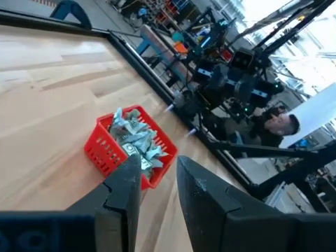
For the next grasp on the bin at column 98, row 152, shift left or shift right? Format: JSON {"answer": "left"}
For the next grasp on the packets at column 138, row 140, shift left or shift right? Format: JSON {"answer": "left"}
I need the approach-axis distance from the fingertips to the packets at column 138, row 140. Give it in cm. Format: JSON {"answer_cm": 20.4}
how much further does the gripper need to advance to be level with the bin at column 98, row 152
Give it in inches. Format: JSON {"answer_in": 7.0}
